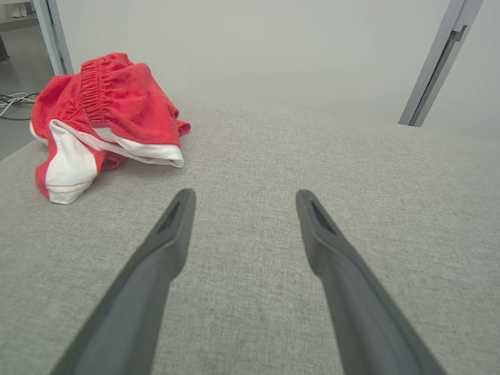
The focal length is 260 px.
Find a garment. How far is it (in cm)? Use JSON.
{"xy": [104, 115], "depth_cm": 21.1}
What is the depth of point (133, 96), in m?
0.231
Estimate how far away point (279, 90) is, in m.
0.717
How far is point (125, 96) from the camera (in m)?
0.226
